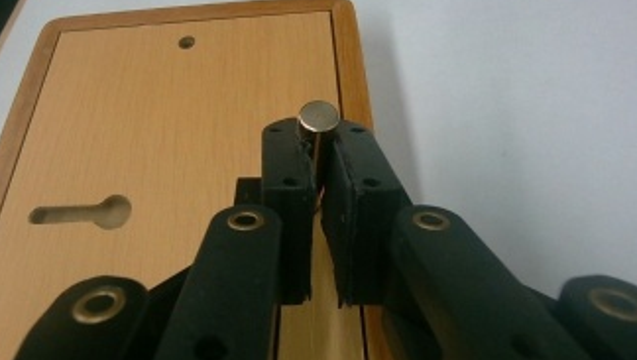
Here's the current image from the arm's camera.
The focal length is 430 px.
**Question:** Next: the round metal peg located at [317, 117] or the slotted wooden board located at [152, 136], which is closer to the camera?
**Answer:** round metal peg

**Question:** Out of the surface at [565, 215] and the surface at [187, 93], which one is the farther away?
**Answer:** surface at [187, 93]

**Question:** Camera-to-surface at [486, 201] range? I need it in centimeters. Number only.
**Answer:** 12.6

**Question:** Please compute the straight-line distance between the round metal peg located at [317, 117] and the slotted wooden board located at [152, 136]. I need it in centimeters. Number only.
**Answer:** 6.1

**Question:** From where this photo was taken, how far away is the surface at [187, 180]? I need it in centimeters. Number only.
**Answer:** 12.1

